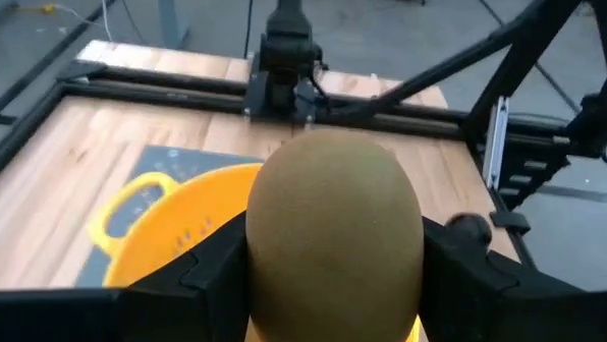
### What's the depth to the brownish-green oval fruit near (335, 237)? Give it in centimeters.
Roughly 7.2 cm.

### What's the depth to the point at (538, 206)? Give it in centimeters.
Roughly 171.5 cm.

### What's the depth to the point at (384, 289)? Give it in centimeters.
Roughly 7.2 cm.

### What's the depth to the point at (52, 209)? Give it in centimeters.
Roughly 40.9 cm.

